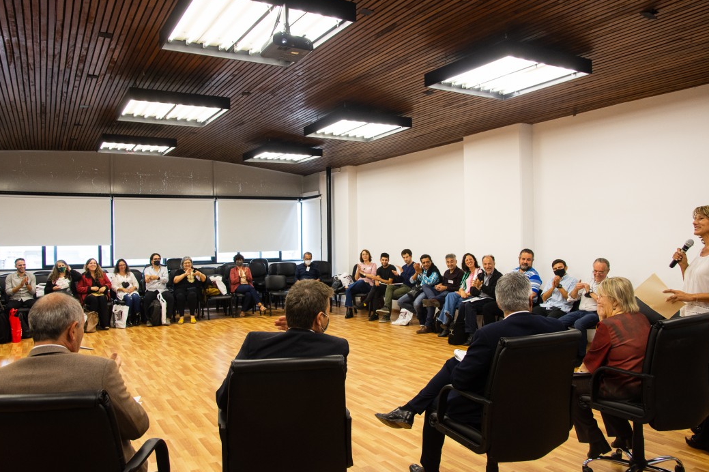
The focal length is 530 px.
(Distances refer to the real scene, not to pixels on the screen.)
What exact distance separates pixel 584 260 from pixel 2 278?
369 inches

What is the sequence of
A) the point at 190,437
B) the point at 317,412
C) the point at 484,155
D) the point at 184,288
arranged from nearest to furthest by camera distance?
the point at 317,412
the point at 190,437
the point at 484,155
the point at 184,288

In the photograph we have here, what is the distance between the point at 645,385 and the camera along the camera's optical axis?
2.63 m

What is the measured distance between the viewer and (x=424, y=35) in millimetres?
4694

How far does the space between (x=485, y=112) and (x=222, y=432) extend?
612cm

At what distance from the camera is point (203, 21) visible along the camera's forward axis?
4109 mm

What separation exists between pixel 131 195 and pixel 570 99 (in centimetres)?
908

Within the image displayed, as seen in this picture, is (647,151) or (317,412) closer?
(317,412)

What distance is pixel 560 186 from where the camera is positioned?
7.56 meters

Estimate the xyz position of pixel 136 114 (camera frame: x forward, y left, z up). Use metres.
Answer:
(7.16, 2.92, 1.63)

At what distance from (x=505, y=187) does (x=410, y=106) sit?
2.08m

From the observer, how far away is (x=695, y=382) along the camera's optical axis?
275 cm

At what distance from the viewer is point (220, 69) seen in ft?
18.3

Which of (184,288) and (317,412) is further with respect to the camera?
(184,288)

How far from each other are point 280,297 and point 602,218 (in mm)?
6874

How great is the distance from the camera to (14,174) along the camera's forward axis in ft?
35.1

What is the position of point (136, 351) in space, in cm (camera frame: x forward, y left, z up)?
(697, 284, -150)

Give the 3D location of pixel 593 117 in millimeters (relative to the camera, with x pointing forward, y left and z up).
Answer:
(7104, -3191, 1582)

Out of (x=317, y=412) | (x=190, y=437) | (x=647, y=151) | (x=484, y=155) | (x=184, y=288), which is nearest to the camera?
(x=317, y=412)

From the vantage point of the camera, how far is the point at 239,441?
77.2 inches

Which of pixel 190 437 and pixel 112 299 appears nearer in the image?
pixel 190 437

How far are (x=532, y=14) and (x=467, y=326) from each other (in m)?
4.31

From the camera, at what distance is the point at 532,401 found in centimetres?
232
